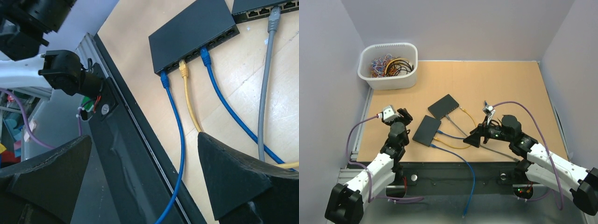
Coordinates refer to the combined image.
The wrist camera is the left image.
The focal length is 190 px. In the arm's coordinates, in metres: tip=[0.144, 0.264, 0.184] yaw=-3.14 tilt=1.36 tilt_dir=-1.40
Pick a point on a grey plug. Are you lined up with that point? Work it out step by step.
Grey plug: at (274, 13)
Going straight down, the gripper lands at: (217, 162)
Gap right in the picture ≈ 0.119 m
Gap up in the picture ≈ 0.180 m
Picture right, in the arm's axes = (cos(yaw), sin(yaw)) = (cos(-3.14), sin(-3.14)) = (-1.000, -0.002)
Picture up, in the arm's axes = (-sin(yaw), cos(yaw)) = (0.002, -1.000)
Move = gap right × picture right + gap up × picture up = 0.119 × (-1.000, -0.002) + 0.180 × (0.002, -1.000) = (-0.119, -0.180) m
Target = tip + move = (0.144, 0.264) + (-0.119, -0.180) = (0.025, 0.084) m
Length of the move = √((-0.119)² + (-0.180)²) = 0.216 m
Lined up (within 0.02 m)? 0.216 ≥ 0.02, so no
